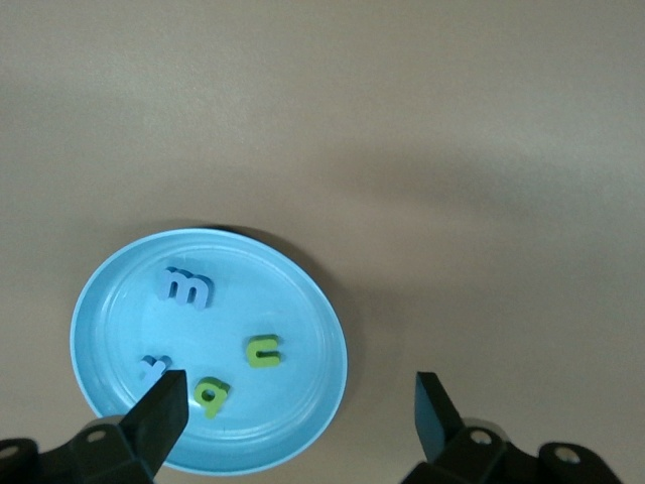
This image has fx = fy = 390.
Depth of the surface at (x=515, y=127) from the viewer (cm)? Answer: 25.7
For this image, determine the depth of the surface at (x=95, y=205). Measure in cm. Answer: 27.7
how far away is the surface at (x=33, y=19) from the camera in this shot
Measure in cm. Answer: 24.6
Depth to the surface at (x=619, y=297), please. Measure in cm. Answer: 28.7
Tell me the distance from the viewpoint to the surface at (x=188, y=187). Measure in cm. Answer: 27.3
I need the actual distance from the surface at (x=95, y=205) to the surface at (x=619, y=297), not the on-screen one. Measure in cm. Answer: 38.8
